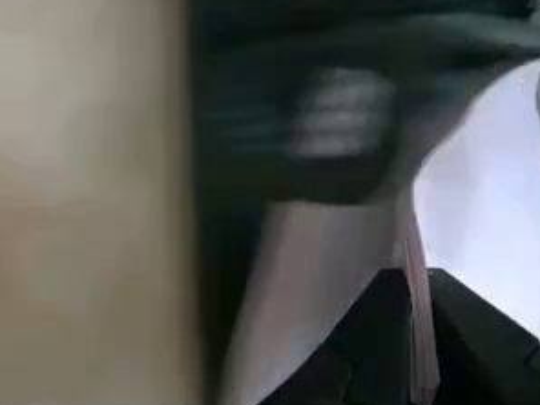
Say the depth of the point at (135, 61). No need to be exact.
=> 10 centimeters
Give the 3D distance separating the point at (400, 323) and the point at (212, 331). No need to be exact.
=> 4 centimeters
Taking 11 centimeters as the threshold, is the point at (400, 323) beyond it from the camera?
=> no
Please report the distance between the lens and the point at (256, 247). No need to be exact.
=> 11 centimeters
